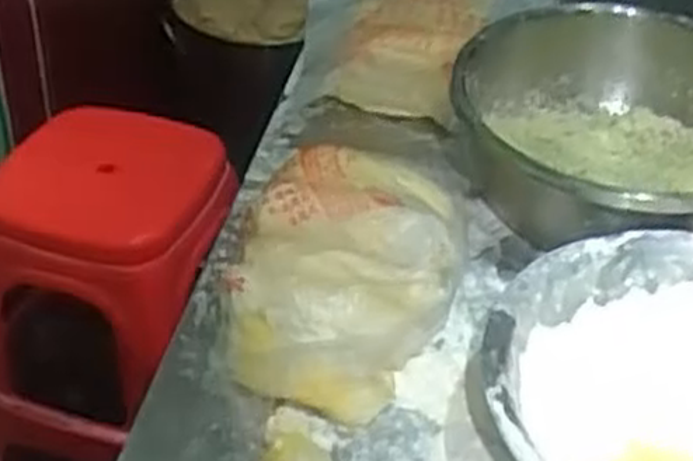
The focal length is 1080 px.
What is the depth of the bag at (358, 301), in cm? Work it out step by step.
Edges: (389, 156), (288, 402)
Actual span ≈ 19.8 cm
Span in pixels = √((389 − 288)² + (402 − 156)²) = 266 px
Distance = focal length × actual span ÷ span in pixels = 1080 × 19.8 ÷ 266 = 80.4 cm
